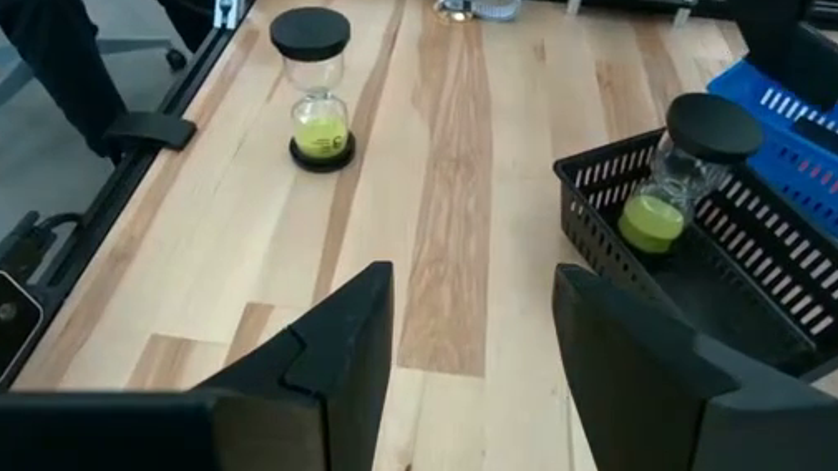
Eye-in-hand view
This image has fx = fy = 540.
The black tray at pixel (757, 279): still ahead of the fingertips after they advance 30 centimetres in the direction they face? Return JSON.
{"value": false}
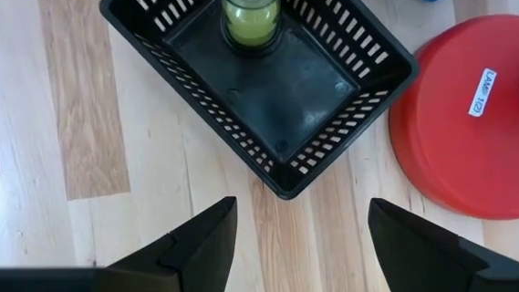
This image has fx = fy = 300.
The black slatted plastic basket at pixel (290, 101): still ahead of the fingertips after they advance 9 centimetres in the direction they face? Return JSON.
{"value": true}
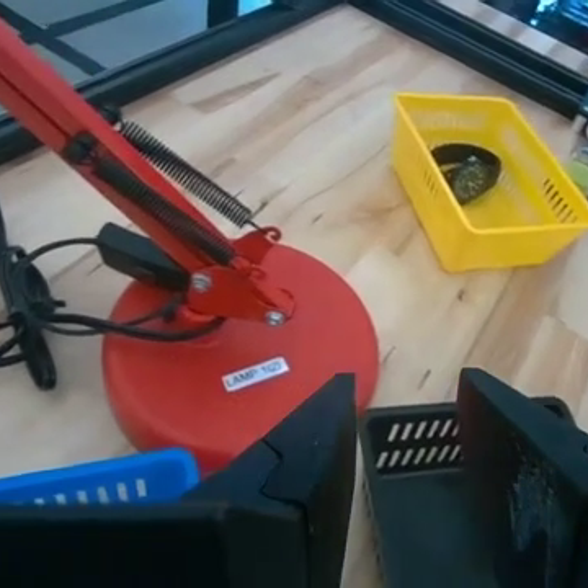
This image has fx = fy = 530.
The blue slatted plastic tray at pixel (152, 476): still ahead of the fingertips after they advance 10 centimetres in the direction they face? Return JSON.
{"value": false}
